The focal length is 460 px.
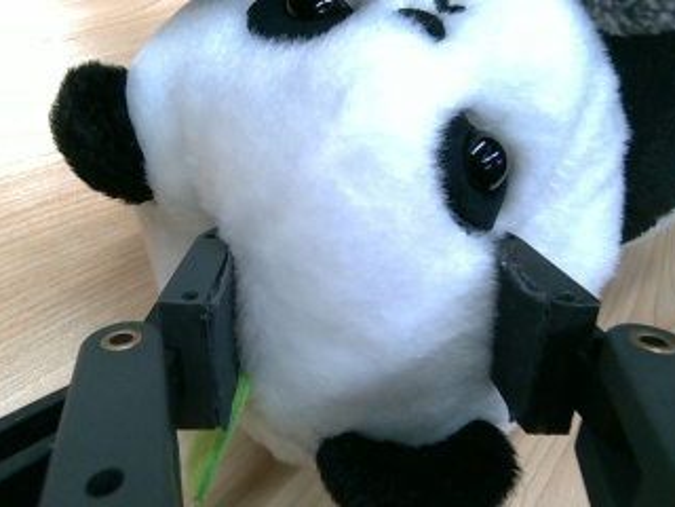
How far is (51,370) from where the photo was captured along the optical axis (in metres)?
0.121

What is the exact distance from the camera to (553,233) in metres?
0.090

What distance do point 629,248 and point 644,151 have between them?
0.483 ft

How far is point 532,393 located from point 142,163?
0.265 feet

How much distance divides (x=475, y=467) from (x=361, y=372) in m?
0.026

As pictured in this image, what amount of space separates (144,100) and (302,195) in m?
0.041

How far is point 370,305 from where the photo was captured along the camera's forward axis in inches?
2.84

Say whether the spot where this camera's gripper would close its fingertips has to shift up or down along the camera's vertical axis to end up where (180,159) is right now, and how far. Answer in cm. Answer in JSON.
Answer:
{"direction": "up", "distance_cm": 2.0}

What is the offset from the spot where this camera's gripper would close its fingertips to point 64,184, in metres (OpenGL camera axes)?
(-0.099, 0.026, -0.043)

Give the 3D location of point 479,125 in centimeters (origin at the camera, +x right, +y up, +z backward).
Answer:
(2.6, 2.3, -8.4)

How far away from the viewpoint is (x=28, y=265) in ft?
0.445

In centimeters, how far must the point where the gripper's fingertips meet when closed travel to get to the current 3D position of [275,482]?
6.6

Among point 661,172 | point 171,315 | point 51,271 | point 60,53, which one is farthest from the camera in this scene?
point 60,53

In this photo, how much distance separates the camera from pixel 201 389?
0.236 feet

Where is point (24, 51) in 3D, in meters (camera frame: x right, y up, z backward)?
(-0.133, 0.086, -0.185)

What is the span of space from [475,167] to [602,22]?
0.153ft

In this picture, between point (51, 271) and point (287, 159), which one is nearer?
point (287, 159)

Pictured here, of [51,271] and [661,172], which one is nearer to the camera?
[661,172]

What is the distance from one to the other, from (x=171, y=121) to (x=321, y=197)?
1.36 inches

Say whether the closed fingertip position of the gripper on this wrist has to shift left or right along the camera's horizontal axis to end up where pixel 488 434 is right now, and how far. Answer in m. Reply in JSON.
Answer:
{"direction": "right", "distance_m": 0.024}

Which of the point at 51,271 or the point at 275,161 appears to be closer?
the point at 275,161

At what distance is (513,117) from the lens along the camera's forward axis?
88 millimetres

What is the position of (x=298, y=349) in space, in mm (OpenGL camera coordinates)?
(-7, -16, -78)

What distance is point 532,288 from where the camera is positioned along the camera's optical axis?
0.230 feet

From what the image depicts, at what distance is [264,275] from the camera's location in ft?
0.258

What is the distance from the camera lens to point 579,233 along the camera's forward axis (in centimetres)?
9.1

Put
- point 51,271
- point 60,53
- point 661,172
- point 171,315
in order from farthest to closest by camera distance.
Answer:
1. point 60,53
2. point 51,271
3. point 661,172
4. point 171,315
